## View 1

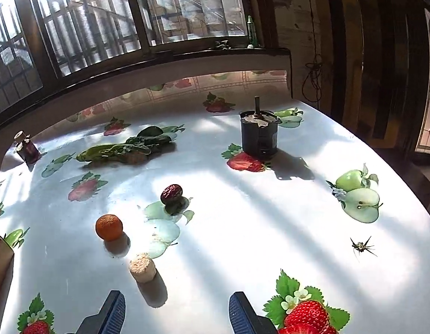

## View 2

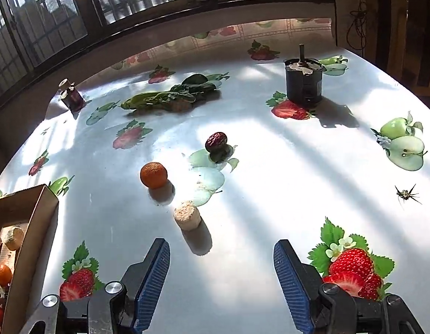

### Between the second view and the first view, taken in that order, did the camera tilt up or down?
up

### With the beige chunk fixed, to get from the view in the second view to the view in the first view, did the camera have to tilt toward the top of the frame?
yes

